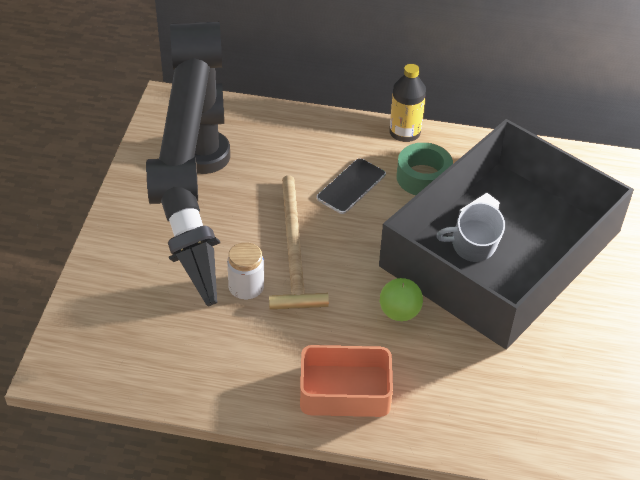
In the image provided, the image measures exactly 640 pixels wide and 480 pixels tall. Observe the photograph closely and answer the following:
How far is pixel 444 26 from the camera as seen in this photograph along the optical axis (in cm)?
240.8

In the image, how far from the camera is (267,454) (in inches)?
115.55

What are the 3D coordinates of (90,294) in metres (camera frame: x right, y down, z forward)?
(-0.431, 0.102, 2.090)

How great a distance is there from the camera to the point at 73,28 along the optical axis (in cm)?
414.8

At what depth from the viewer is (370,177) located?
2309mm

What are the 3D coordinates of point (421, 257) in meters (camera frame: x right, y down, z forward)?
(0.186, 0.032, 2.043)

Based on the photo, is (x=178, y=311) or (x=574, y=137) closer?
(x=178, y=311)

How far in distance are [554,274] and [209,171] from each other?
744 mm

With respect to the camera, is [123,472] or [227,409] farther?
[123,472]

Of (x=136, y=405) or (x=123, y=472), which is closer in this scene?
(x=136, y=405)

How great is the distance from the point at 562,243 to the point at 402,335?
403mm

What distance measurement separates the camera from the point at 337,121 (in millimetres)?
2436

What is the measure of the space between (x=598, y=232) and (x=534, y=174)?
245 millimetres

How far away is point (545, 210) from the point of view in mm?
2264

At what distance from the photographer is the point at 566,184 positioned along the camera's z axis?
225.3 centimetres

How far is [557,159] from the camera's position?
2231 millimetres

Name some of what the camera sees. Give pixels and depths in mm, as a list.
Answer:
- phone (351, 186): 2289 mm
- hammer (295, 259): 2128 mm

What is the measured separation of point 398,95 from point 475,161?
21.8 cm
